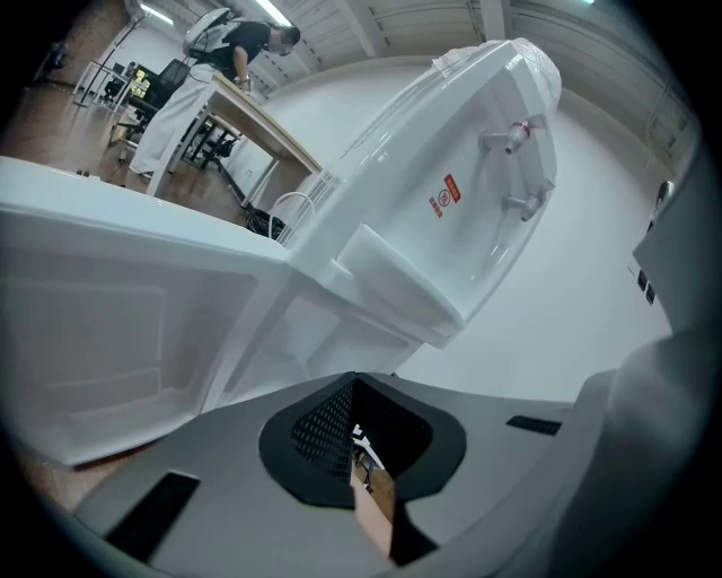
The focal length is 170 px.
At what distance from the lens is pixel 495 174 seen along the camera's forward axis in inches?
6.63

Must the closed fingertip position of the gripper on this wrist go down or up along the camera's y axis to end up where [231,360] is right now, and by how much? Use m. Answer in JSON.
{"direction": "down", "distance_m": 0.032}

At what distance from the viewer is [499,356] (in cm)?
56.5

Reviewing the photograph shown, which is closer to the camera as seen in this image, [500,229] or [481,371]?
[500,229]

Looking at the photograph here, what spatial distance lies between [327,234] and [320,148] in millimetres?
1527

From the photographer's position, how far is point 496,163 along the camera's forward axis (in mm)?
160

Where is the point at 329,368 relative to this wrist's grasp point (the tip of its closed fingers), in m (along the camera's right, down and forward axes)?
(-0.084, 0.165, 0.310)

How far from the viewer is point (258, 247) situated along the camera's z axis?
0.110 meters

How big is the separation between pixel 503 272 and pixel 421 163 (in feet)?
0.737

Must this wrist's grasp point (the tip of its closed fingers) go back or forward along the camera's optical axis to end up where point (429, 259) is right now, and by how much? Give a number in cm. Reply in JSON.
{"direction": "forward", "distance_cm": 7.8}

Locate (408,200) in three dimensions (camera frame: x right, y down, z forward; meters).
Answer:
(0.049, -0.084, 0.151)

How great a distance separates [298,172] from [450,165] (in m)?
1.410

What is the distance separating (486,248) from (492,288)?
67mm

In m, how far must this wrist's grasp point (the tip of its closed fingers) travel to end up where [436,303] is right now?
0.080

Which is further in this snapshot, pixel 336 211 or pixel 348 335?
pixel 348 335

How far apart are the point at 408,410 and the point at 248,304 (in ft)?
0.446

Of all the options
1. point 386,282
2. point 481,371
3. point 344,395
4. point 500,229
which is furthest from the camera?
point 481,371

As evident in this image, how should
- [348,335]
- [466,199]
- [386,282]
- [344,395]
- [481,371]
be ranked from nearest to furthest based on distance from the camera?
[344,395]
[386,282]
[466,199]
[348,335]
[481,371]

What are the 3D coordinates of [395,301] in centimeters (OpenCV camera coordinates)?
(3.4, 1.4, 15.3)

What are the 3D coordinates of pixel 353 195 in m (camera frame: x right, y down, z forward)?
(-0.003, -0.064, 0.111)

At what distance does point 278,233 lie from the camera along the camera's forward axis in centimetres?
61.8

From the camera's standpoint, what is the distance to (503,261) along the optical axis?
0.742ft

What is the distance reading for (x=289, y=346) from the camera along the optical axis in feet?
1.369

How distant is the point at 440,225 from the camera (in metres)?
0.176

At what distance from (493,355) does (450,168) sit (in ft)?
2.497

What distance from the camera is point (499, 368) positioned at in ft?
1.819

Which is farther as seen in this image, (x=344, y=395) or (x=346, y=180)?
(x=346, y=180)
